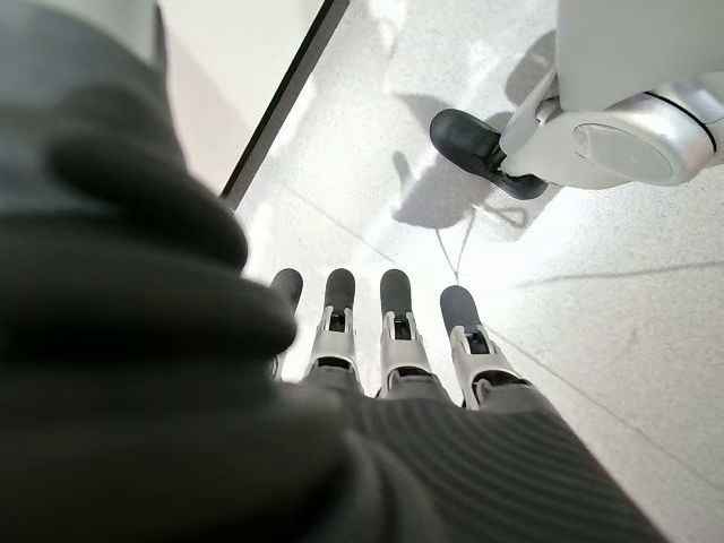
**please estimate depth for pixel [309, 206]
A. 922 millimetres
B. 392 millimetres
C. 256 millimetres
D. 601 millimetres**
D.

**Would pixel [558, 316] be more than 1200 millimetres from the camera in this shot?
A. Yes
B. No**
B.

**Depth to pixel [550, 343], please.
A. 54 millimetres
B. 114 millimetres
C. 241 millimetres
D. 508 millimetres**
D.

**Check whether the distance from the camera to pixel [476, 208] exceeds 300 millimetres.
A. No
B. Yes**
B.

**what is distance of pixel [701, 369] to the camera
A. 457 millimetres
B. 249 millimetres**
A.

**How far away does pixel [692, 284] sit from the point where this was shot?
A. 149 millimetres
B. 444 millimetres
C. 768 millimetres
D. 257 millimetres**
B.

**Camera-to-pixel [303, 221] range?
A. 1211 millimetres
B. 2419 millimetres
C. 4831 millimetres
D. 606 millimetres**
D.

